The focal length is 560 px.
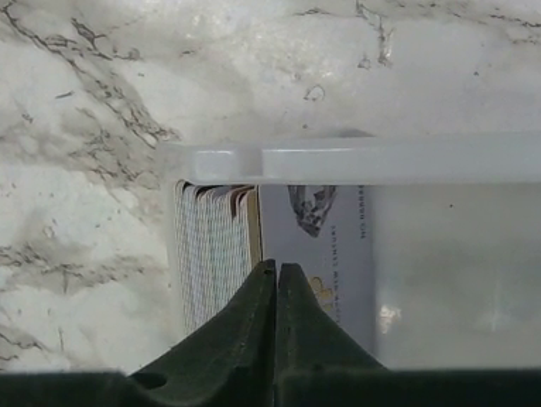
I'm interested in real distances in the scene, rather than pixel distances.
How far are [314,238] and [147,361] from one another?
10.5cm

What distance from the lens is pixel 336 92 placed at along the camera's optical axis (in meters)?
0.205

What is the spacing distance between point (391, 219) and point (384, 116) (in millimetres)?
38

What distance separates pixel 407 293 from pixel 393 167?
0.048 m

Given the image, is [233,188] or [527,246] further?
[233,188]

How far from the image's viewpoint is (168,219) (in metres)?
0.236

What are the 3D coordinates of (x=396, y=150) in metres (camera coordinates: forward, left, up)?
(0.197, -0.045, 0.019)

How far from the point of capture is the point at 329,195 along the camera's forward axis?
20.7 cm

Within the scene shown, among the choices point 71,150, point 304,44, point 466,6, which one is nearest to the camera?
point 466,6

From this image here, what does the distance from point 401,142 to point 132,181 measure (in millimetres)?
117

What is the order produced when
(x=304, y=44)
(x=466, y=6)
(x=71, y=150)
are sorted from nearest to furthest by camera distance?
(x=466, y=6)
(x=304, y=44)
(x=71, y=150)

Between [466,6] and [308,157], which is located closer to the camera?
[466,6]

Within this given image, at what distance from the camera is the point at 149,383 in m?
0.073

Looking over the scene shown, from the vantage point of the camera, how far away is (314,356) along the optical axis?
84mm

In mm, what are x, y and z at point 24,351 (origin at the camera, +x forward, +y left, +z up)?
(282, 122, -74)

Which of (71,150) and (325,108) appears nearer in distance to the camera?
(325,108)

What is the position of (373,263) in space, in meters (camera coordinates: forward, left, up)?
(0.208, -0.039, -0.023)

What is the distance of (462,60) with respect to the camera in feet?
0.614

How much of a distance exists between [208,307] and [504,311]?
4.57 inches

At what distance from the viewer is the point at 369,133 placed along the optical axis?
203 millimetres

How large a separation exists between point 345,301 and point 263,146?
67mm

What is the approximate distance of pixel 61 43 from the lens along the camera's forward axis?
0.242 metres

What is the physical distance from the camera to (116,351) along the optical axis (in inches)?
10.31
